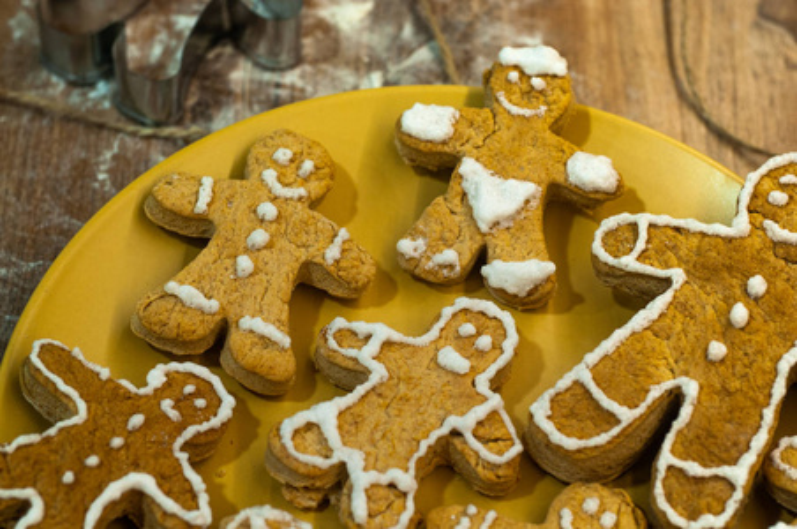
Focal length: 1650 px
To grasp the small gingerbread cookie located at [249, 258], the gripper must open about 7 centimeters.
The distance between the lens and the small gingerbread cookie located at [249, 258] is 52 centimeters.
